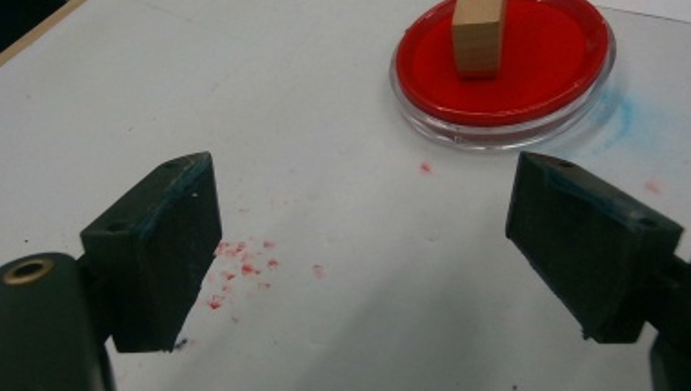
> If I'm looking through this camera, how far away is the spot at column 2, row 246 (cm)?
about 19.6cm
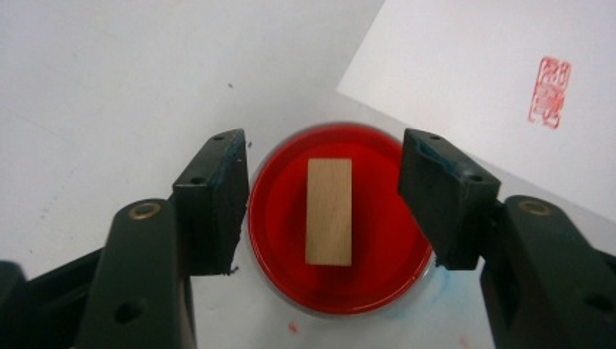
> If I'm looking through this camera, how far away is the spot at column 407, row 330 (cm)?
about 13.1cm
